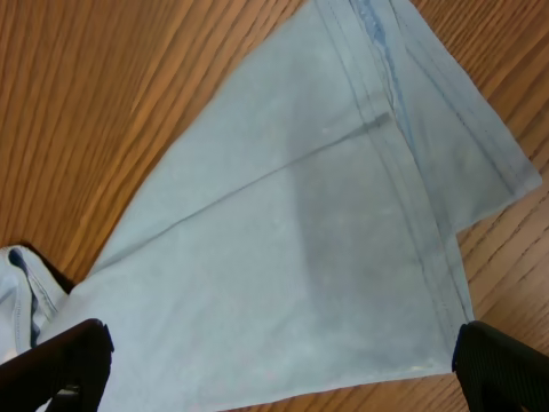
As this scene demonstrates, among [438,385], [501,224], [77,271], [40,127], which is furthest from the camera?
[77,271]

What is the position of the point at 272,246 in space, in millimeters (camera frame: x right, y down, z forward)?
(-1, 26, 239)

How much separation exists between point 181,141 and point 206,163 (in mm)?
21

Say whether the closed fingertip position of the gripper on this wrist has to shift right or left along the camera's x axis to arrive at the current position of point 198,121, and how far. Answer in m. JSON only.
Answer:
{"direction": "left", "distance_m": 0.049}

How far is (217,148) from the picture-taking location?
23.0cm

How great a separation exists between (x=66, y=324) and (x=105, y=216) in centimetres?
10.8

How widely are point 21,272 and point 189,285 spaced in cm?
15.0

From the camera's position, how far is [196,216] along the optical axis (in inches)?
9.73

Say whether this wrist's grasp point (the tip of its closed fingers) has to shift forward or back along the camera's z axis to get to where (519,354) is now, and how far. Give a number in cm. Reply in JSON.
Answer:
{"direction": "back", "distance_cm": 2.4}

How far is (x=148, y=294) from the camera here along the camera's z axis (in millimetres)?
276

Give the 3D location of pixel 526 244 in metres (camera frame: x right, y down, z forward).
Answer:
(0.140, 0.021, 0.201)

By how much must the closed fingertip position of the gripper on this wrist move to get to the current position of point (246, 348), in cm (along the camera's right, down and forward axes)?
(-2.2, 6.7, 17.1)

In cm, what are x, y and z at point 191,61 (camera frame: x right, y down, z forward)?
(-4.9, -8.6, 22.0)

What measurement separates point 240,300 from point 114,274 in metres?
0.099

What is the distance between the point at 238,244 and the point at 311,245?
48mm

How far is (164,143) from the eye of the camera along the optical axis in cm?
24.0

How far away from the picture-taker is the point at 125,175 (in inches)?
9.97

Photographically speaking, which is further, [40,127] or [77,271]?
[77,271]

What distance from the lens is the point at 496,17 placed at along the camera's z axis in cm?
17.6

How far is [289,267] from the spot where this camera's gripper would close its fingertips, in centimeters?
14.5

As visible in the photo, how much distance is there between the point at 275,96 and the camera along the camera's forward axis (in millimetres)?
213

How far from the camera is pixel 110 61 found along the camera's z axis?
0.234m

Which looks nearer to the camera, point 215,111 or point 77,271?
point 215,111

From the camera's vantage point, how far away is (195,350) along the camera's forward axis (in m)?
0.278

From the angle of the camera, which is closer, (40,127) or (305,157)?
(305,157)

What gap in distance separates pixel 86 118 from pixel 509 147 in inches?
10.11

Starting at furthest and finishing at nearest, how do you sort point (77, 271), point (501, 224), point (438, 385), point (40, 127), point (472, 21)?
1. point (77, 271)
2. point (40, 127)
3. point (438, 385)
4. point (501, 224)
5. point (472, 21)
